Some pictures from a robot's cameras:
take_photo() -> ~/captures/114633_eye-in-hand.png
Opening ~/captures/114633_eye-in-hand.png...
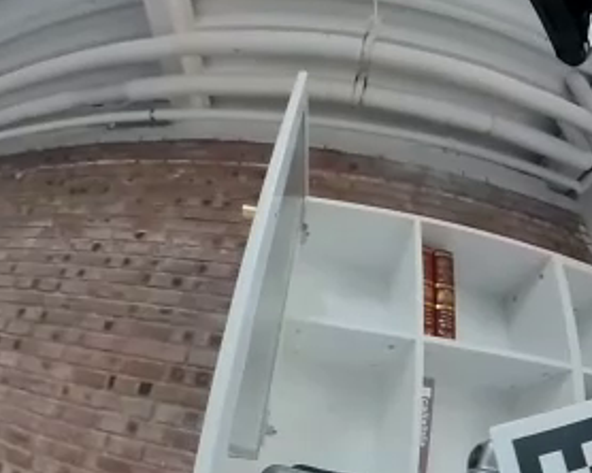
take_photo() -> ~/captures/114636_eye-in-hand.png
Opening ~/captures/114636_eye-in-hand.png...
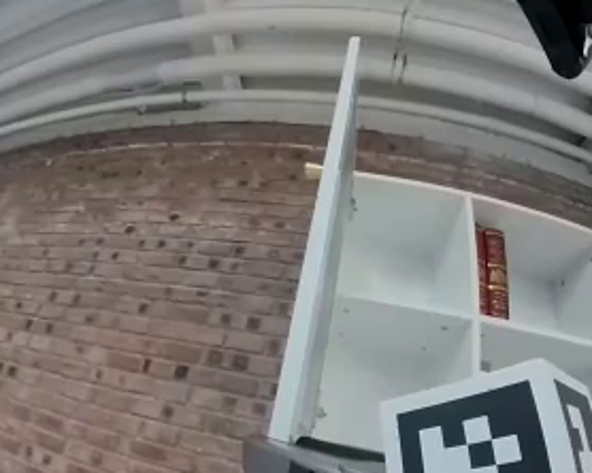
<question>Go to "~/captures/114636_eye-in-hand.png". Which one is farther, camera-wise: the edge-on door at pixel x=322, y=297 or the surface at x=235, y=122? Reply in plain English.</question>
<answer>Between the edge-on door at pixel x=322, y=297 and the surface at x=235, y=122, the object deeper in the scene is the surface at x=235, y=122.</answer>
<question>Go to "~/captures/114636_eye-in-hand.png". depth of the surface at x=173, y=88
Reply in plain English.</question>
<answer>The z-distance from the camera to the surface at x=173, y=88 is 139.4 cm.</answer>
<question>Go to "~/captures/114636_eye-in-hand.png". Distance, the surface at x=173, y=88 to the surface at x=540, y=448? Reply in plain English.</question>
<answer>The surface at x=173, y=88 and the surface at x=540, y=448 are 161.8 cm apart.</answer>
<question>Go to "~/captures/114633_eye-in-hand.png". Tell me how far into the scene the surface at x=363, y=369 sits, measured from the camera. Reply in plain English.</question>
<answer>The z-distance from the camera to the surface at x=363, y=369 is 74.6 cm.</answer>
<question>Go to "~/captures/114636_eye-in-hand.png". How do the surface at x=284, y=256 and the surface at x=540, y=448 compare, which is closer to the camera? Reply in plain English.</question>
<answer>Of the surface at x=284, y=256 and the surface at x=540, y=448, the one in front from the camera's view is the surface at x=540, y=448.</answer>
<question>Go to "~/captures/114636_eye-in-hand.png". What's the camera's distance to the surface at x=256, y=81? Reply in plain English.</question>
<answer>In camera coordinates, the surface at x=256, y=81 has a depth of 138.0 cm.</answer>
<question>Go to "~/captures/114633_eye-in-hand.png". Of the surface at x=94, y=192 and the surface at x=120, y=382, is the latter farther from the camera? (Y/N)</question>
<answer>N.</answer>
